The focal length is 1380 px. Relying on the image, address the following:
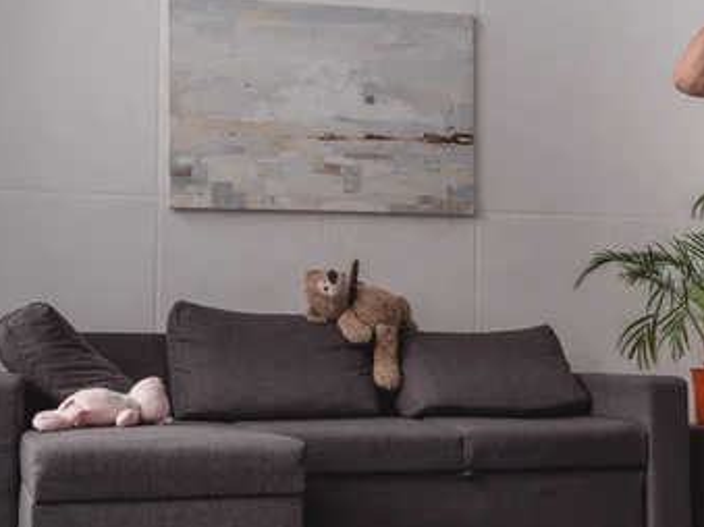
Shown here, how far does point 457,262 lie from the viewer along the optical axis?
17.6 ft

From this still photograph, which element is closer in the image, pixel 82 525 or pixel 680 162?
pixel 82 525

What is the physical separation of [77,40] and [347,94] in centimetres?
100

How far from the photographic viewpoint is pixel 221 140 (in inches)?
202

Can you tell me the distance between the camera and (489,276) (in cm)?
541

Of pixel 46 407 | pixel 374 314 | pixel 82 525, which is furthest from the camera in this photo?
pixel 374 314

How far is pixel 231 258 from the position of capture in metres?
5.16

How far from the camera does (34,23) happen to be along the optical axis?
504 cm

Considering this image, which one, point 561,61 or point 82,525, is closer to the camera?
point 82,525

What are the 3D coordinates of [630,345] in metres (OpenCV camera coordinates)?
(1.12, 0.33, 5.50)

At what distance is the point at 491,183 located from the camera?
5.43 metres

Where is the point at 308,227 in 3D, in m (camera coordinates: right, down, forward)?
(-0.16, -0.14, 5.23)

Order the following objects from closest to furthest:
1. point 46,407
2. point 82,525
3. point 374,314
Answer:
point 82,525, point 46,407, point 374,314

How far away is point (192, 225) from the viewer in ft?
16.8

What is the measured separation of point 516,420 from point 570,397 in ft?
0.89

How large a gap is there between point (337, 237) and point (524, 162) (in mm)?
829

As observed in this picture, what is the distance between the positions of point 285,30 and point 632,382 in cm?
185

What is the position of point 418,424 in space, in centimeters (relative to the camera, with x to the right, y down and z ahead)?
(22, 52, 447)

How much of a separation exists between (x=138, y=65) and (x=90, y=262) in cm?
74

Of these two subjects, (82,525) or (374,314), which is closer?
(82,525)

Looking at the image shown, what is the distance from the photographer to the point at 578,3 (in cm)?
557

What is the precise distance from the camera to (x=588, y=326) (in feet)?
18.0

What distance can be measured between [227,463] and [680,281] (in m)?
2.72
